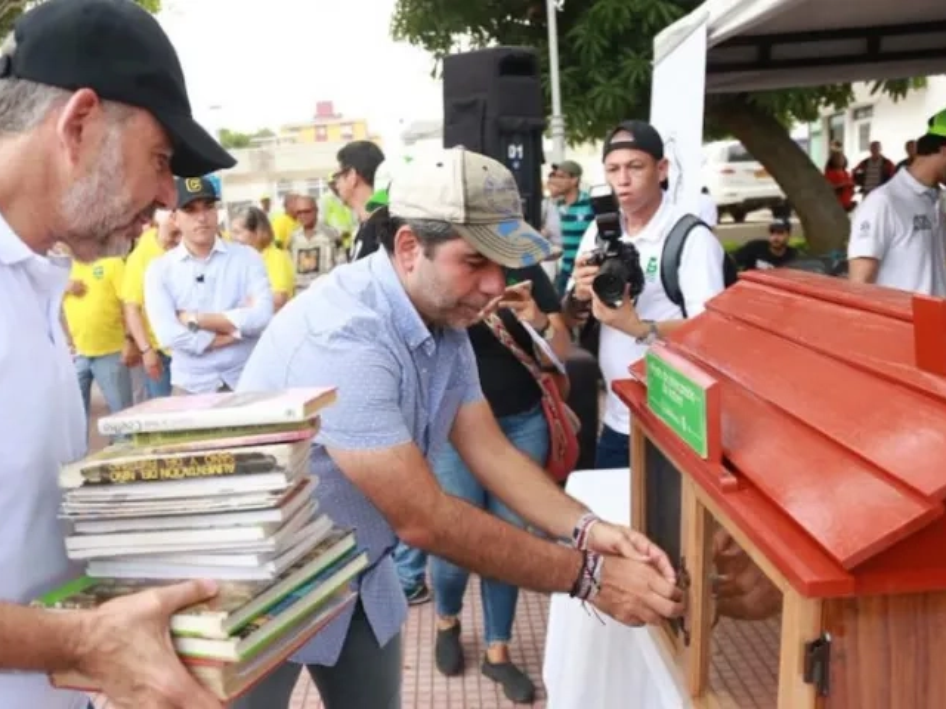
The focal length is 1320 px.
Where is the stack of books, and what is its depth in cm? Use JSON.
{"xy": [212, 528], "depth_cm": 166.8}
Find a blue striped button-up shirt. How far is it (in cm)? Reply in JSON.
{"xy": [368, 406], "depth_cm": 211.1}
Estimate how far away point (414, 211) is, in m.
2.189
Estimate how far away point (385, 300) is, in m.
2.258
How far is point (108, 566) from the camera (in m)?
1.720
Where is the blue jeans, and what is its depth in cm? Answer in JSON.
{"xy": [478, 497], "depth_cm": 348.0}
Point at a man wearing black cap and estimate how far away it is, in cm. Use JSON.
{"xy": [649, 240], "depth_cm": 338.2}
